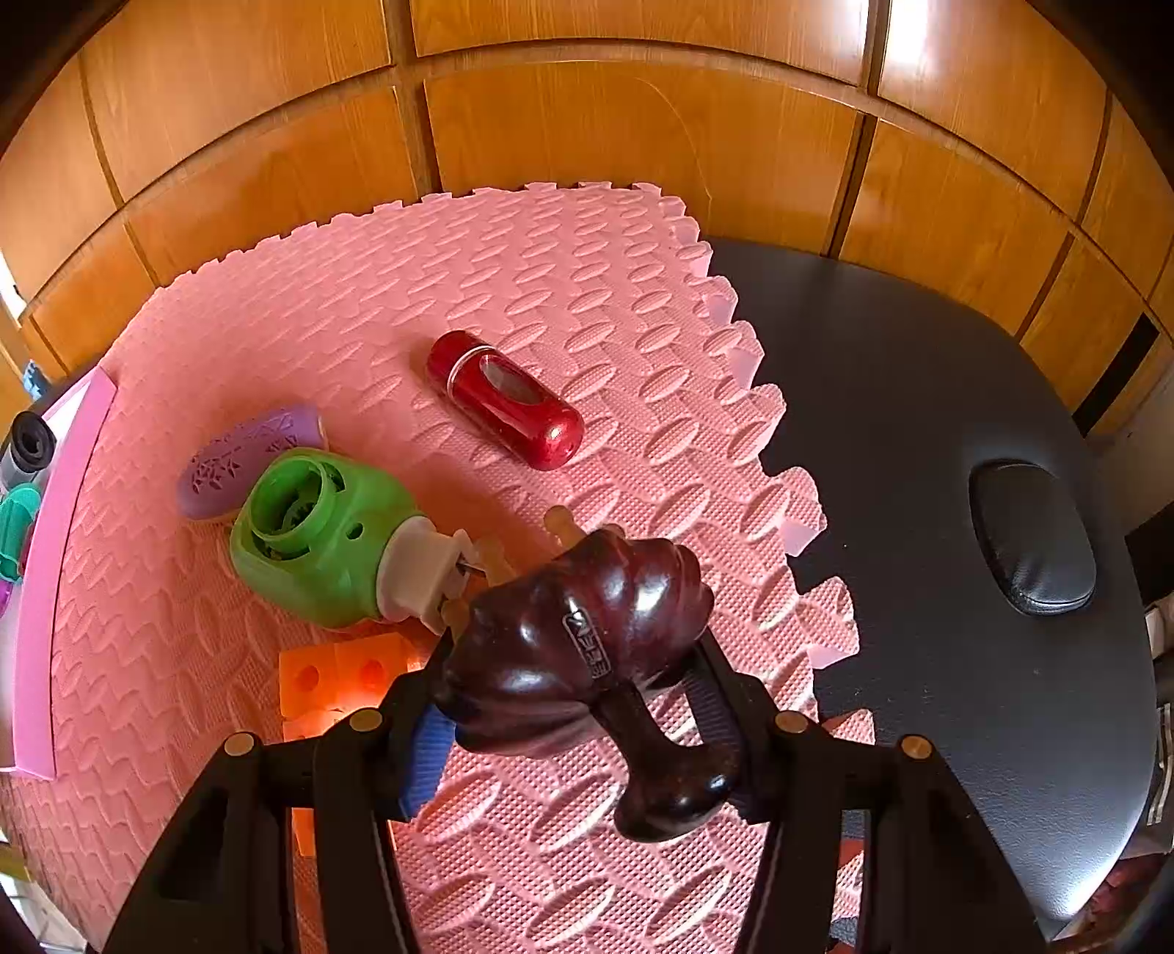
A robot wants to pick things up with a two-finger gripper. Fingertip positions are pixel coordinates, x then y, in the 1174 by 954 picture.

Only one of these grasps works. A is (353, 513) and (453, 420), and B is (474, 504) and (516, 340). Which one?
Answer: B

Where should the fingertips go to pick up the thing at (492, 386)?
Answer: [[448, 443], [547, 379]]

